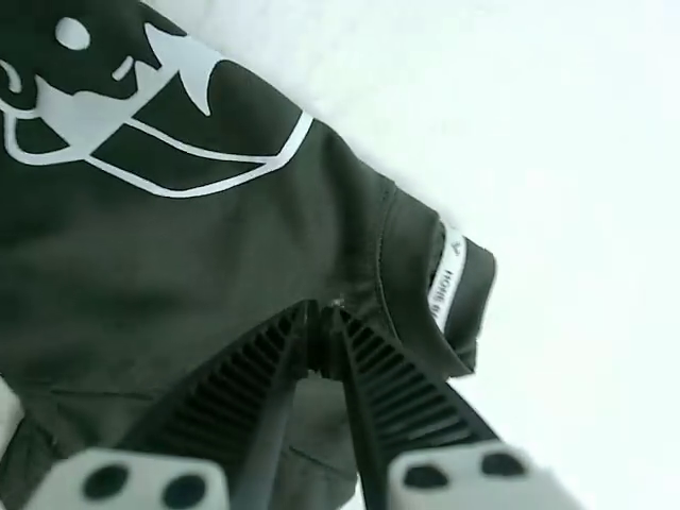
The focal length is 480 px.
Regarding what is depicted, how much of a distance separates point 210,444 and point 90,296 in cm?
11.9

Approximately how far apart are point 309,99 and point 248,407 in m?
0.137

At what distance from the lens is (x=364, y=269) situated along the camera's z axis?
190 millimetres

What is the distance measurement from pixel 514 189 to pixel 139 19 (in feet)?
0.543

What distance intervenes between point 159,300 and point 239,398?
99mm

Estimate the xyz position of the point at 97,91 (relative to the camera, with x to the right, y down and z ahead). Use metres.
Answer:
(-0.090, -0.058, 0.172)

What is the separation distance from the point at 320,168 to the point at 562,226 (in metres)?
0.120

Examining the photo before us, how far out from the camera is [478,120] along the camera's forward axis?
0.210 metres

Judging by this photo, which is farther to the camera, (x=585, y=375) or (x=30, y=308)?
(x=585, y=375)

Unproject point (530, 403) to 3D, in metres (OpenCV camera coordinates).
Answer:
(0.088, 0.072, 0.234)

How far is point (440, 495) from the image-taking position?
0.072m

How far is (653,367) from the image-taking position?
0.807 ft

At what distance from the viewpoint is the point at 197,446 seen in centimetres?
8.3

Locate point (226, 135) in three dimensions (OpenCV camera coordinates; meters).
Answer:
(-0.046, -0.045, 0.179)

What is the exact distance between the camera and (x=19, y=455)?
7.07 inches

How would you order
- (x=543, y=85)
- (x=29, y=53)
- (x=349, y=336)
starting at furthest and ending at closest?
(x=543, y=85)
(x=29, y=53)
(x=349, y=336)

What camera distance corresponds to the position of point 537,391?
23.4 cm

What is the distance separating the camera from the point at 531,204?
22.0cm

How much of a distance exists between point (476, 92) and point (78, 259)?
0.567ft

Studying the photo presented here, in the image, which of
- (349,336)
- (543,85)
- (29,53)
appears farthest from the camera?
(543,85)

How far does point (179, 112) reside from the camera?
17.6 centimetres

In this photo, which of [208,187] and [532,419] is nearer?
[208,187]

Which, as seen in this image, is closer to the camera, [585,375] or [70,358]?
[70,358]
